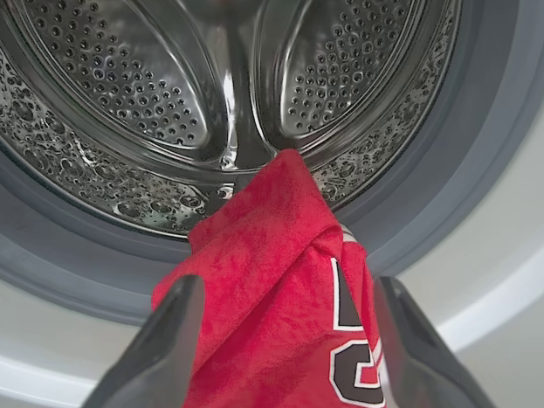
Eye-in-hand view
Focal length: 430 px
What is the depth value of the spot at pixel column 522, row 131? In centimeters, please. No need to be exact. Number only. 19
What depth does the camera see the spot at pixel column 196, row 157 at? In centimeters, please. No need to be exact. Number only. 57
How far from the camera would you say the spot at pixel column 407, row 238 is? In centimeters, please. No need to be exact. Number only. 23
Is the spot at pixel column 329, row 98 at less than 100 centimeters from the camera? Yes
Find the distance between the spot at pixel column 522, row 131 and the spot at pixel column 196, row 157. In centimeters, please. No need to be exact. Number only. 44
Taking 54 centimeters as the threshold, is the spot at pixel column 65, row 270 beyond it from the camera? No
